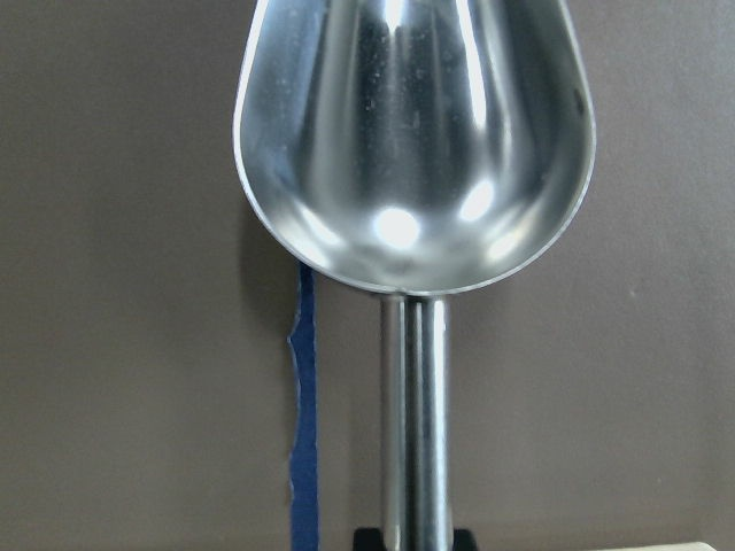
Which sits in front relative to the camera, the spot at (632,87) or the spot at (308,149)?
the spot at (308,149)
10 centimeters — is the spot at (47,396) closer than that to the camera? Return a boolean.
false
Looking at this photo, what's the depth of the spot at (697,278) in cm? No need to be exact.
around 20 centimeters
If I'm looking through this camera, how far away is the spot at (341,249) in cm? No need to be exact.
around 13 centimeters
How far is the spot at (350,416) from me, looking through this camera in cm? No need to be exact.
around 19 centimeters
